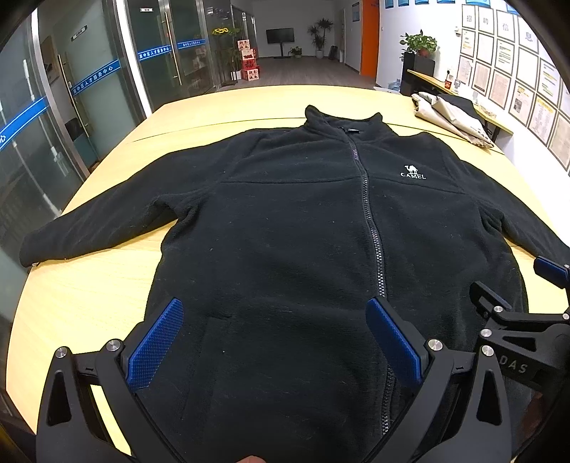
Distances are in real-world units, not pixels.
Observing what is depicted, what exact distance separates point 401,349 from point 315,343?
0.389 feet

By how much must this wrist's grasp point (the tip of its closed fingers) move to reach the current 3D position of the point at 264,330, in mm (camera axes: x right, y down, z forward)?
(-9, 52, 60)

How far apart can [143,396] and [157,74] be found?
2.999 metres

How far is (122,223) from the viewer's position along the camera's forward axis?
0.971 feet

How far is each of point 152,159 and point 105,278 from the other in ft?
1.057

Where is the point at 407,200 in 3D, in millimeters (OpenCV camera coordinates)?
(193, -52, 280)

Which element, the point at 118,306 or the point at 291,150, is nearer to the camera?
the point at 118,306

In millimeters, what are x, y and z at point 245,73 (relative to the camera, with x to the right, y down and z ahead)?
(-666, -3590, 3895)

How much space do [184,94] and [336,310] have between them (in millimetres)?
3498

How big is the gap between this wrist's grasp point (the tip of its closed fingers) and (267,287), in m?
0.091

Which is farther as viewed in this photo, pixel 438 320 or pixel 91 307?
pixel 91 307

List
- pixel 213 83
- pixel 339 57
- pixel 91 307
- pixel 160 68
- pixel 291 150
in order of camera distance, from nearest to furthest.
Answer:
pixel 91 307, pixel 291 150, pixel 160 68, pixel 213 83, pixel 339 57

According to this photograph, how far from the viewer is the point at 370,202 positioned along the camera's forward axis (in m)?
0.283

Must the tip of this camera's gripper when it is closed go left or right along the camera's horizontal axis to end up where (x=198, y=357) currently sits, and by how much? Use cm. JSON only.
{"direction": "left", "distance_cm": 7.1}

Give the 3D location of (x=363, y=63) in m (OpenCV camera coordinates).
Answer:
(1.993, -3.893, 3.547)

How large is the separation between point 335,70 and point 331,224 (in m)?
5.756

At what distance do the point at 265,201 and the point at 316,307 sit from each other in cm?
16.0

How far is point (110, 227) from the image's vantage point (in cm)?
29.9

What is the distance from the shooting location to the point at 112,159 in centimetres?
50.6

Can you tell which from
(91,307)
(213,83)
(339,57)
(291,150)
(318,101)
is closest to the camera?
(91,307)

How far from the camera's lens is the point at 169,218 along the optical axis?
29.9 cm

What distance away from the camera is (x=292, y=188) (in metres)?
0.312

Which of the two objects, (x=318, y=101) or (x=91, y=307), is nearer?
(x=91, y=307)

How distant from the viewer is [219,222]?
0.280m

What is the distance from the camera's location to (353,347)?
0.554ft

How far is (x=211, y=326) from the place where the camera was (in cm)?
19.5

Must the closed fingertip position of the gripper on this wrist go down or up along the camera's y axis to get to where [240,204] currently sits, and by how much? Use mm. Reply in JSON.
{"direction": "up", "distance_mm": 78}
